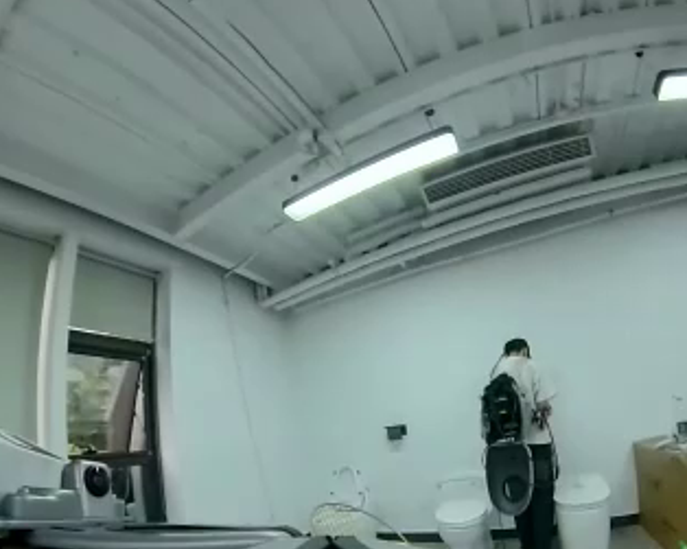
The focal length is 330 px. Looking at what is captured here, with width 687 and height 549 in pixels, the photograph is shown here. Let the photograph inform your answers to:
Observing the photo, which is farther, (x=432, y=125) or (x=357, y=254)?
(x=357, y=254)

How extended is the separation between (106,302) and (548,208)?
341.6cm

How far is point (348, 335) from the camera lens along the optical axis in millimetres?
3291

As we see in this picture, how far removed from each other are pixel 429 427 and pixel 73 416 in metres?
2.807

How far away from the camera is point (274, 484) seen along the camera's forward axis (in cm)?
251.7

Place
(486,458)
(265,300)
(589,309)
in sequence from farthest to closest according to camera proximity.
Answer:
(265,300), (589,309), (486,458)

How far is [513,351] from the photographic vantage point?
6.995 feet

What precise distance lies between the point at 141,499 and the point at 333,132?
107.67 inches

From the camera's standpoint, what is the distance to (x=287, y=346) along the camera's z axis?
3.515 metres

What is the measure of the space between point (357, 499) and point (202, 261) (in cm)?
252.9

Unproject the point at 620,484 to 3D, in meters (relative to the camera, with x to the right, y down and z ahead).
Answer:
(2.157, 1.419, 1.727)

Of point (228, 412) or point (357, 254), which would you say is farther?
point (357, 254)

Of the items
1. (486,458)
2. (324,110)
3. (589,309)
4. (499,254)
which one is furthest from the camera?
(499,254)

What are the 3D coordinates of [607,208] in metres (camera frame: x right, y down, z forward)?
(2.183, -0.677, 2.461)

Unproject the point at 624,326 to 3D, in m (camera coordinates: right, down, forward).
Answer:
(2.211, 0.270, 2.156)

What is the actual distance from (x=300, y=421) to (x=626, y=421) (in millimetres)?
2995

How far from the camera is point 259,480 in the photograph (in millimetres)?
2399

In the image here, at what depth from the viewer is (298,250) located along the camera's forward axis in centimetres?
328.6

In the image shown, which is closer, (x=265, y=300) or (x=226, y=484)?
(x=226, y=484)

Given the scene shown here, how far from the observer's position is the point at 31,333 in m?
1.572

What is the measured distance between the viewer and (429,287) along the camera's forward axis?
3057 millimetres

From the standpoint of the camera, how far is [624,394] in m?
1.978

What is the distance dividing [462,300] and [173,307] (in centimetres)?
243.1
